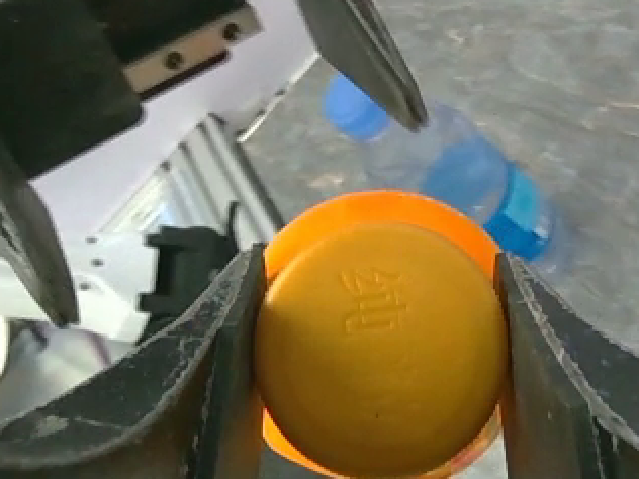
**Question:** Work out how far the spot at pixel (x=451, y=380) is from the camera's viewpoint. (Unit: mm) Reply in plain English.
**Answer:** Seen from the camera, the spot at pixel (x=451, y=380) lies at a depth of 119 millimetres.

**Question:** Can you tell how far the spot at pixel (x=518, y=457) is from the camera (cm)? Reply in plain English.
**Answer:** The distance between the lens and the spot at pixel (x=518, y=457) is 11.8 centimetres.

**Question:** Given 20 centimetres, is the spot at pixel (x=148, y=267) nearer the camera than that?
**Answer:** no

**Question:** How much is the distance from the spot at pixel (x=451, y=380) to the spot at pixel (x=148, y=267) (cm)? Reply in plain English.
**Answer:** The straight-line distance between the spot at pixel (x=451, y=380) and the spot at pixel (x=148, y=267) is 45.3 centimetres.

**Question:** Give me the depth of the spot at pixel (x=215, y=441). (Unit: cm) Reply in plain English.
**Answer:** Looking through the camera, the spot at pixel (x=215, y=441) is about 9.4 centimetres away.

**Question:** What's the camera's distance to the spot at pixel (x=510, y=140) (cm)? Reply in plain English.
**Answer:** In camera coordinates, the spot at pixel (x=510, y=140) has a depth of 59.1 centimetres.

